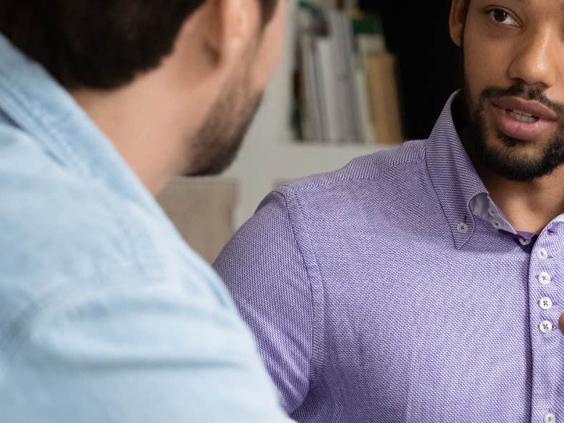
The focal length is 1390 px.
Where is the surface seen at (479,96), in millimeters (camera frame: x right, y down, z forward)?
(218, -127, 1518)

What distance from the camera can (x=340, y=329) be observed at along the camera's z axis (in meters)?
1.46

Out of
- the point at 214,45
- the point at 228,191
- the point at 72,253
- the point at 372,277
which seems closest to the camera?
the point at 72,253

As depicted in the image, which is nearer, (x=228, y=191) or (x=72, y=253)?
(x=72, y=253)

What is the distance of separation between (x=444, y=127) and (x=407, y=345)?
0.88 ft

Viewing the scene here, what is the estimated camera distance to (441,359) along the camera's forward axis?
56.9 inches

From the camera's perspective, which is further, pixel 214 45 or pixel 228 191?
pixel 228 191

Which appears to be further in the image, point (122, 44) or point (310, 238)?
point (310, 238)

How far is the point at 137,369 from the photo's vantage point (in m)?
0.71

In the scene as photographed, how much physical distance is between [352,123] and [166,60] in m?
2.37

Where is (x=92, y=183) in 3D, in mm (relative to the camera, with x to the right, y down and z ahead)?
(-105, -16, 783)

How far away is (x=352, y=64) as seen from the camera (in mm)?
3224

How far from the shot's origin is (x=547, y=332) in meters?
1.44

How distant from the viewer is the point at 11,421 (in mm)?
704

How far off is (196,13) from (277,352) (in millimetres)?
640

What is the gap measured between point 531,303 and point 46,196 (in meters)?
0.81

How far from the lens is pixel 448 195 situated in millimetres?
1527

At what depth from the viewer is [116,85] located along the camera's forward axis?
0.87 m

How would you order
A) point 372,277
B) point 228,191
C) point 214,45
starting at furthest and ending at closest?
point 228,191
point 372,277
point 214,45

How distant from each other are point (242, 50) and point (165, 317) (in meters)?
0.23

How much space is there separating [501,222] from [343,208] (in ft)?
0.57

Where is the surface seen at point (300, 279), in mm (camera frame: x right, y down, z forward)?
(19, 72, 1473)

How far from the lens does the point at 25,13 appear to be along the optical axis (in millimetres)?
848
